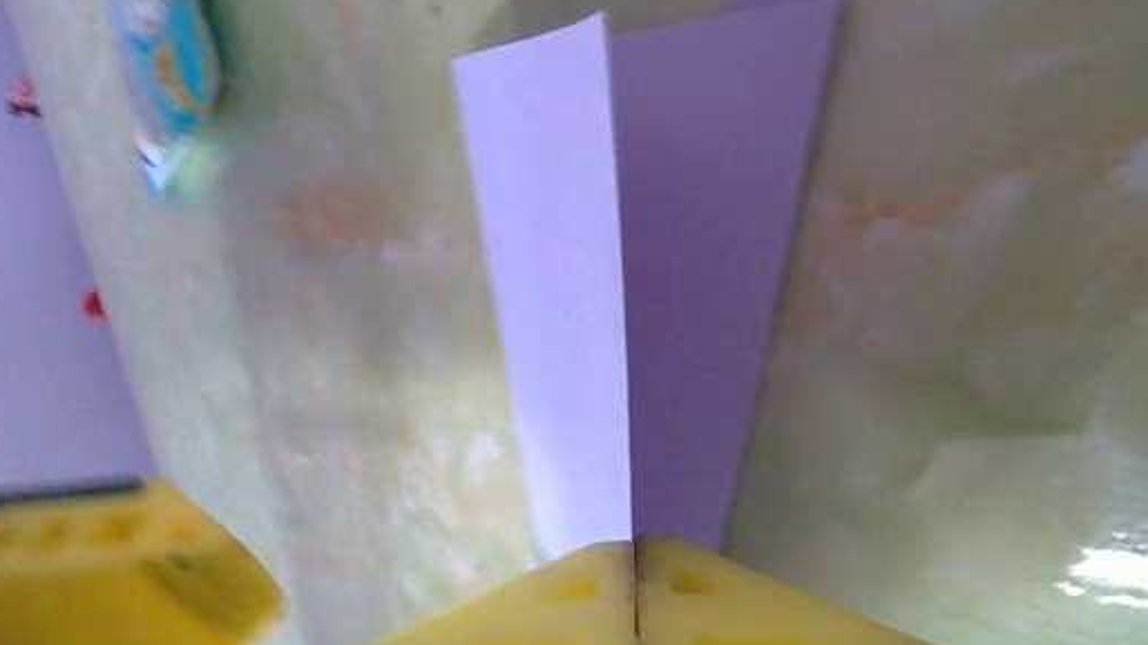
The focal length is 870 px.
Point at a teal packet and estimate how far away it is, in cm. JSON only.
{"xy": [161, 36], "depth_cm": 25.8}
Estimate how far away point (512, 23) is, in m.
0.153
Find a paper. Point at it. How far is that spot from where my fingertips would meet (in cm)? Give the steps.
Where the fingertips would meet: pixel (634, 580), depth ≈ 9.3 cm
Paper: pixel (639, 159), depth ≈ 12.8 cm
Ahead = object depth - fingertip depth = 12.8 - 9.3 = 3.5 cm
Right of the fingertips ≈ 0.1 cm
Down from the fingertips ≈ -4.8 cm
Total distance = √(ahead² + right² + down²) = √(3.5² + 0.1² + (-4.8)²) = 5.9 cm
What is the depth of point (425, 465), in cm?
23.8
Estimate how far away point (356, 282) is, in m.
0.241
